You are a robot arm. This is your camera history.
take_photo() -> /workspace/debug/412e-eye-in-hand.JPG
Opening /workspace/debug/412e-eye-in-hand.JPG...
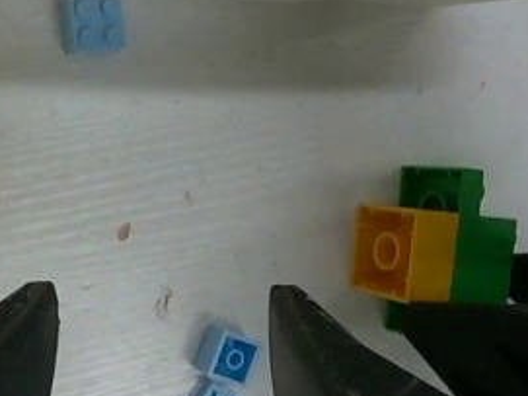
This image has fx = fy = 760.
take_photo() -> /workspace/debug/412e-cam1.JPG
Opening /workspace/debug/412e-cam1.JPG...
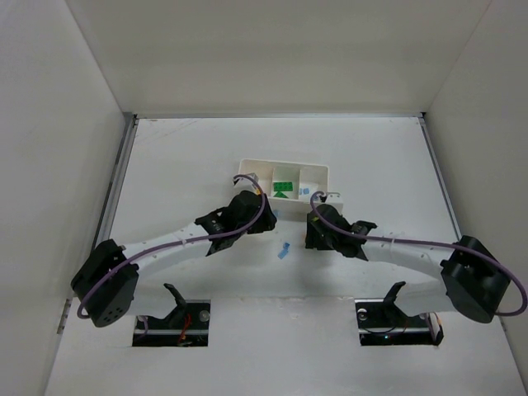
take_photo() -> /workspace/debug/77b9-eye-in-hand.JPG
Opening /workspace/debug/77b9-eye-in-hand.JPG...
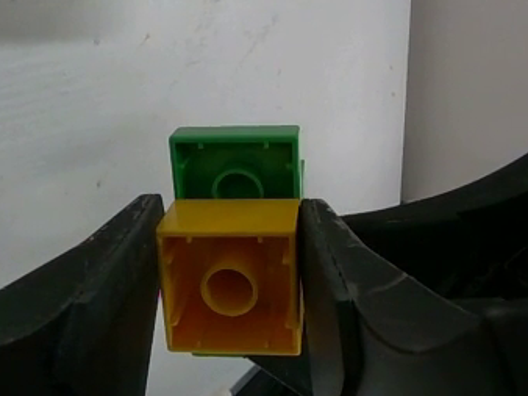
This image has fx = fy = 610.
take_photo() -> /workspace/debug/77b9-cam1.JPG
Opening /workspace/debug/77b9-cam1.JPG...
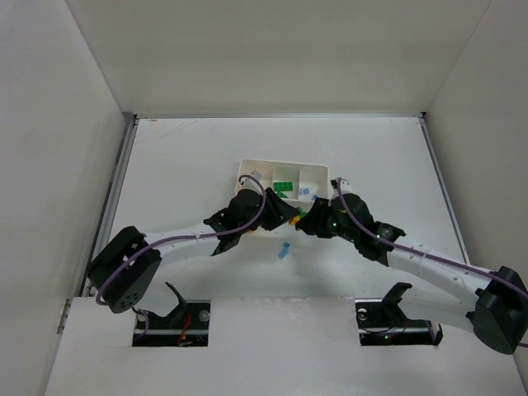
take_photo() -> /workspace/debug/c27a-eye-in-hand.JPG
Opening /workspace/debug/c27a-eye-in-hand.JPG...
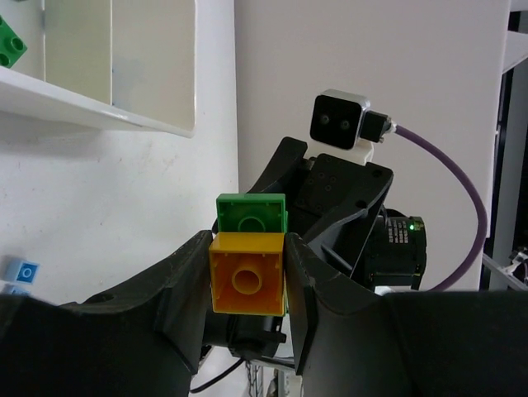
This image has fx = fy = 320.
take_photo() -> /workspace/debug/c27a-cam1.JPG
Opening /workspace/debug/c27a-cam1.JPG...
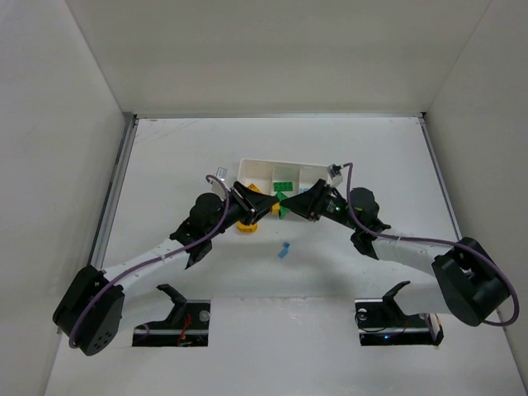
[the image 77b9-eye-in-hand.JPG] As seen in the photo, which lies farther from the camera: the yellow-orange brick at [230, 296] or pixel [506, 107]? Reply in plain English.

That would be pixel [506, 107].

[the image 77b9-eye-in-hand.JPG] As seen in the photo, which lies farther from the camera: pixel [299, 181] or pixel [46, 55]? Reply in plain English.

Pixel [46, 55], I'd say.

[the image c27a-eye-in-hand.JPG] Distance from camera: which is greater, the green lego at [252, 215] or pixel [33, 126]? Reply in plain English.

Pixel [33, 126], I'd say.

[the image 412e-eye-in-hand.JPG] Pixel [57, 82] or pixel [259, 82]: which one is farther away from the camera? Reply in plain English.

Pixel [259, 82], by depth.

